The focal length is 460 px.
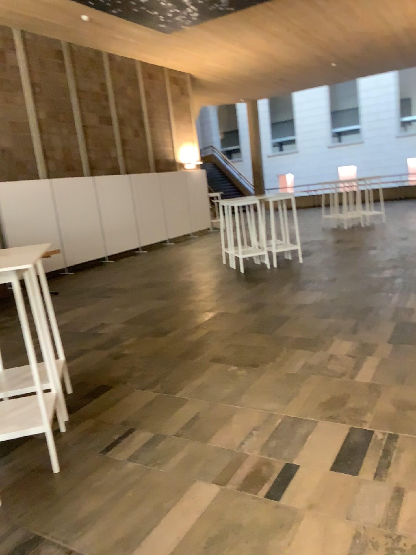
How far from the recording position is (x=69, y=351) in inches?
173

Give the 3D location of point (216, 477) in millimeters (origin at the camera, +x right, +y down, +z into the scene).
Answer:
(49, 1042, 2332)

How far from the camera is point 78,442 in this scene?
2809 mm

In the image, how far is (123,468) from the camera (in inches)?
98.4

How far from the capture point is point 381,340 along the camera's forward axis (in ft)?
12.5

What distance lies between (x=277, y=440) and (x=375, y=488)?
0.61m

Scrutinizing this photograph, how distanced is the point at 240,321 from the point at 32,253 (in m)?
2.52

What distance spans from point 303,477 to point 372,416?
2.29 ft

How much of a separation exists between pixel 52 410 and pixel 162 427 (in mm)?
710

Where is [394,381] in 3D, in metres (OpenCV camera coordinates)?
(1.26, 0.74, 3.08)

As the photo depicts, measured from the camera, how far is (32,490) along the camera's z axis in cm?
240

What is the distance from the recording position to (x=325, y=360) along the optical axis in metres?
3.57

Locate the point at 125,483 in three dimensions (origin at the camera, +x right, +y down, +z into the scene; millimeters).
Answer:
(-419, 1092, 2369)

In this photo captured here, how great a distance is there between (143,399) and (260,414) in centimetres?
89

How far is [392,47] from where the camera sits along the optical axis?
0.06 m

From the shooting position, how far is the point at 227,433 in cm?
271

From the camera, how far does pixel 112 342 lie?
4.53m

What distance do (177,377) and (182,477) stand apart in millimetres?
1256
